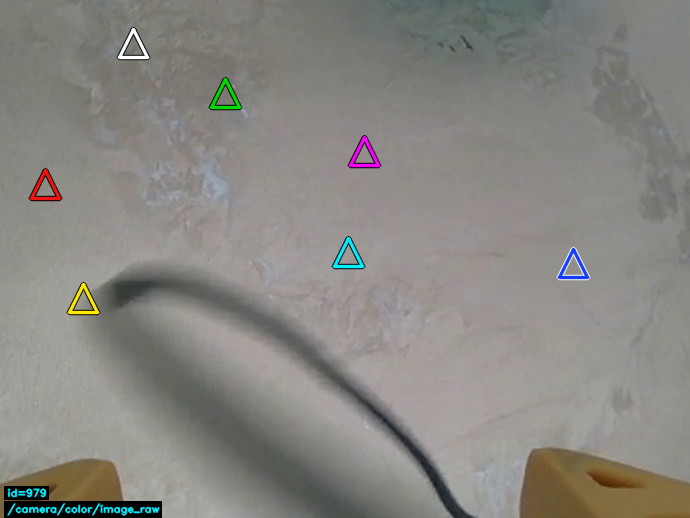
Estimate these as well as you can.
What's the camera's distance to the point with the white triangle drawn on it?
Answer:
I'd say 280 millimetres.
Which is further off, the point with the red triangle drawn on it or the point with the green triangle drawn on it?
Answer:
The point with the green triangle drawn on it is deeper.
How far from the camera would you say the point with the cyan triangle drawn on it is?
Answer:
It's about 327 millimetres away.
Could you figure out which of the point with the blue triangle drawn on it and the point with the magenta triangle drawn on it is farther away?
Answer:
That would be the point with the blue triangle drawn on it.
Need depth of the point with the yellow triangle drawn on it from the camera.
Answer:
Around 246 millimetres.
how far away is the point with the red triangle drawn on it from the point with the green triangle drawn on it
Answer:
About 97 millimetres.
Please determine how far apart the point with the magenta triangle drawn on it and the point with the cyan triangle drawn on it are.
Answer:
My estimate is 59 millimetres.
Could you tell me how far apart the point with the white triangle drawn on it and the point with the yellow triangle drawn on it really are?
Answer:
117 millimetres
